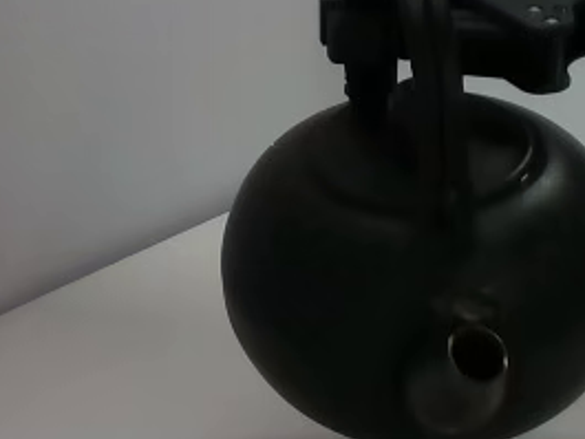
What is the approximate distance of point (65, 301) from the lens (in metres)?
0.676

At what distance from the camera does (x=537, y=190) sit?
1.255 feet

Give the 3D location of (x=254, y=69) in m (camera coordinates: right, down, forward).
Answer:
(-0.024, -0.096, 0.850)

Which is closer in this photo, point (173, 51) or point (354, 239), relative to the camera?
point (354, 239)

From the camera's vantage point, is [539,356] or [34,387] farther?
[34,387]

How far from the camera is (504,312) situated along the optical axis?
0.367 m

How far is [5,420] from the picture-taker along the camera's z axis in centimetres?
54.1

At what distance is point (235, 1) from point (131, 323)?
0.847 feet

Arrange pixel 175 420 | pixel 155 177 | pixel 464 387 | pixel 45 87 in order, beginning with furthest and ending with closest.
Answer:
pixel 155 177 → pixel 45 87 → pixel 175 420 → pixel 464 387

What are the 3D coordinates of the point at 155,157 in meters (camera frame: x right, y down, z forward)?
(-0.078, -0.035, 0.765)

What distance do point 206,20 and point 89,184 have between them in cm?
14.0

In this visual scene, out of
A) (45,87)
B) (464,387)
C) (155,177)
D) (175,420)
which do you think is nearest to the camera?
(464,387)

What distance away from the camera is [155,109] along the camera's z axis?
0.760 meters

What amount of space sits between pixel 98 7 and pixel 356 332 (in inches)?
14.85

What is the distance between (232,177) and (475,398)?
1.600 ft

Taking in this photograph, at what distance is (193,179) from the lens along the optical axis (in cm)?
80.3

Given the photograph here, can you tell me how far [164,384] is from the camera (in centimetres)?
56.8

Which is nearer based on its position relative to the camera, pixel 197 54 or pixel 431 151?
pixel 431 151

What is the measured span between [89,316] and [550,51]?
31.8 centimetres

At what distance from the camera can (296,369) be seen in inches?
15.38

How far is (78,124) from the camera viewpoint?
70.1 cm

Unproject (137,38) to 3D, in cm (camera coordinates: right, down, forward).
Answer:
(-8.6, -10.0, 73.7)
